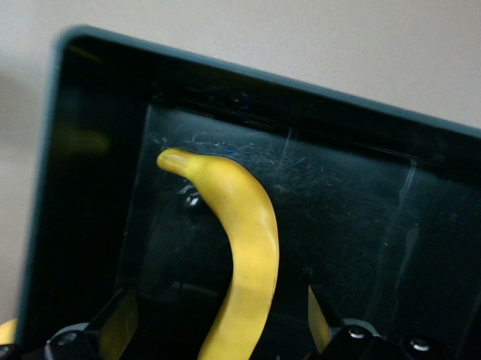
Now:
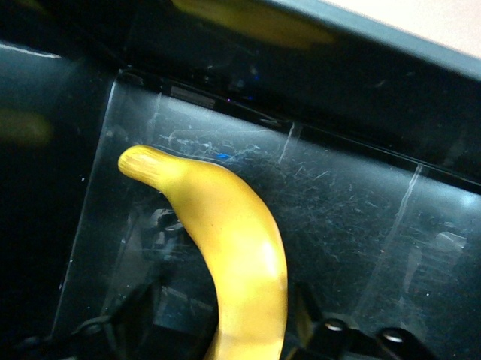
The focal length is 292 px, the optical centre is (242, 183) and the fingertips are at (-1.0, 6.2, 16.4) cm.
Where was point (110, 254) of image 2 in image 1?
[151, 226]
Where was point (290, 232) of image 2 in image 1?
[280, 203]
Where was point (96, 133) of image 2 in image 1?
[139, 141]
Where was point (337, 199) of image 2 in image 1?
[312, 177]
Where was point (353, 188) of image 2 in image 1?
[324, 169]
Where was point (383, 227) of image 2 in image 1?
[348, 196]
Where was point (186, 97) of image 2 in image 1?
[200, 111]
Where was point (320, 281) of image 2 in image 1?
[305, 238]
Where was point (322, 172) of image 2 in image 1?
[300, 158]
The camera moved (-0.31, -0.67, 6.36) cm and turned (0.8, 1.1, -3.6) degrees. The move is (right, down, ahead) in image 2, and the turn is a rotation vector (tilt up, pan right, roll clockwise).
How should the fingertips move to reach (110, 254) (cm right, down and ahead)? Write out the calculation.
Match in image 1: (151, 226)
Lens distortion: small
With the camera's turn undone = (151, 226) rotated by (-0.8, -1.1, 3.6) degrees = (142, 224)
Shift in x = 142 - 110 = 32 px
Pixels from centre = 142 - 242 = -100 px
Depth = (focal length * move right - pixels from centre * move ahead) / shift = (292 * (-0.31) - (-100) * 6.36) / 32 = (-90.52 - (-636)) / 32 = 545.48 / 32 = 17.0 cm
Right of the camera = (x - centre x) * depth / focal length = (110 - 242) * 17.0 / 292 = -7.7 cm
Down from the camera = (y - centre y) * depth / focal length = (254 - 183) * 17.0 / 292 = 4.1 cm
Offset = (right, down, depth) - fingertips = (-7.7, 4.1, 17.0) - (-1.0, 6.2, 16.4) = (-6.7, -2.1, 0.6) cm
Would closing now pinch that exact spot? no
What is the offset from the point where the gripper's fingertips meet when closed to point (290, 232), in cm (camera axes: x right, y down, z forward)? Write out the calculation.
Match in image 1: (280, 203)
Lens distortion: small
With the camera's turn undone = (280, 203) rotated by (-0.8, -1.1, 3.6) degrees = (273, 209)
Shift in y = 209 - 232 = -23 px
Pixels from centre = 209 - 183 = 26 px
Depth = (focal length * move down - pixels from centre * move ahead) / shift = (292 * (-0.67) - 26 * 6.36) / (-23) = (-195.64 - 165.36) / (-23) = -361 / (-23) = 15.7 cm
Right of the camera = (x - centre x) * depth / focal length = (290 - 242) * 15.7 / 292 = 2.6 cm
Down from the camera = (y - centre y) * depth / focal length = (232 - 183) * 15.7 / 292 = 2.6 cm
Offset = (right, down, depth) - fingertips = (2.6, 2.6, 15.7) - (-1.0, 6.2, 16.4) = (3.6, -3.6, -0.7) cm
Would closing now pinch that exact spot? no
